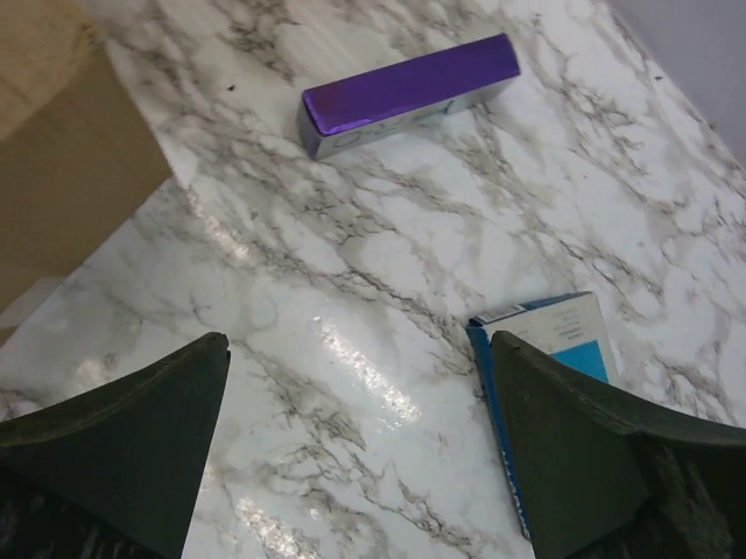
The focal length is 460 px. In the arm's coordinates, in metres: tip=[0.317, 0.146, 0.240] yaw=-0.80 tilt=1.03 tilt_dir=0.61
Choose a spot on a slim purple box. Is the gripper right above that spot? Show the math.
Slim purple box: pixel (358, 110)
Where the gripper would land: (296, 344)
Error right in the image ≈ 0.039 m
Error up in the image ≈ 0.175 m
Image right, in the arm's axes = (cos(yaw), sin(yaw)) = (cos(-0.80), sin(-0.80)) = (0.697, -0.717)
Image up, in the arm's axes = (-sin(yaw), cos(yaw)) = (0.717, 0.697)
Move = error right × image right + error up × image up = 0.039 × (0.697, -0.717) + 0.175 × (0.717, 0.697) = (0.153, 0.094) m
Goal = tip + move = (0.317, 0.146) + (0.153, 0.094) = (0.470, 0.240) m
Distance to move = √(0.153² + 0.094²) = 0.180 m
Lined up (within 0.02 m)? 0.180 ≥ 0.02, so no
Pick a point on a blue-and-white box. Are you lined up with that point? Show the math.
Blue-and-white box: pixel (563, 325)
Where the gripper would land: (296, 344)
Error right in the image ≈ 0.222 m
Error up in the image ≈ 0.013 m
Image right, in the arm's axes = (cos(yaw), sin(yaw)) = (cos(-0.80), sin(-0.80)) = (0.697, -0.717)
Image up, in the arm's axes = (-sin(yaw), cos(yaw)) = (0.717, 0.697)
Move = error right × image right + error up × image up = 0.222 × (0.697, -0.717) + 0.013 × (0.717, 0.697) = (0.164, -0.150) m
Goal = tip + move = (0.317, 0.146) + (0.164, -0.150) = (0.481, -0.004) m
Distance to move = √(0.164² + (-0.150)²) = 0.222 m
Lined up (within 0.02 m)? 0.222 ≥ 0.02, so no
